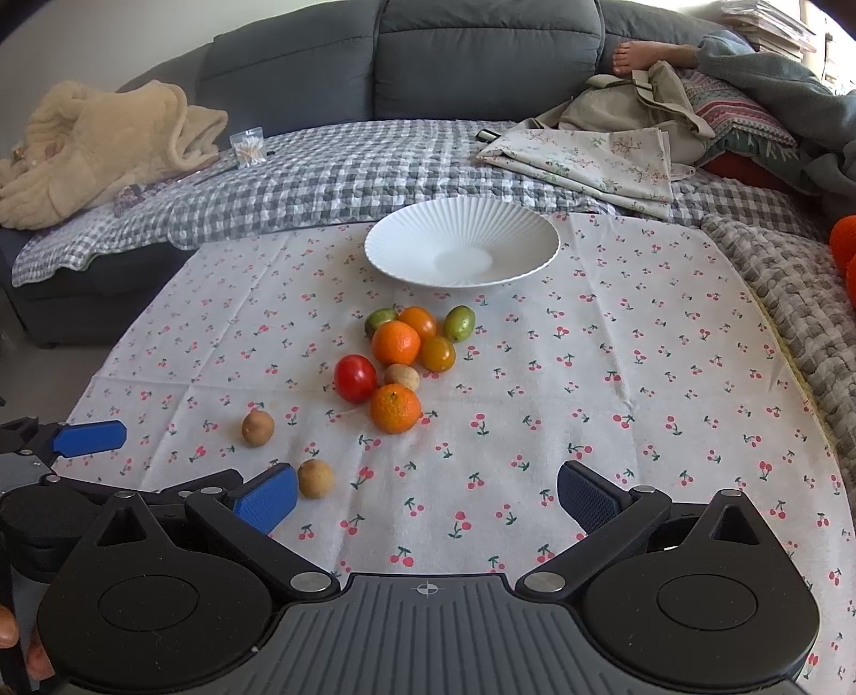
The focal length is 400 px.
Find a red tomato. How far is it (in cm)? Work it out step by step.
Location: (354, 378)
Edges: (355, 354), (355, 403)
Size in the image = 403 − 354 = 49 px
True size ≈ 3.9 cm
Depth = focal length × true size ÷ size in the image = 400 × 3.9 ÷ 49 = 31.8 cm
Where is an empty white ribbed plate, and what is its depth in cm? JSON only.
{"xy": [535, 262], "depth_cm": 39.0}
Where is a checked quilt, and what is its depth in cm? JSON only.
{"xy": [332, 166], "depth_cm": 57.9}
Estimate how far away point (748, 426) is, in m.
0.250
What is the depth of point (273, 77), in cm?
84.8
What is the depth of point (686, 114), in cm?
47.6
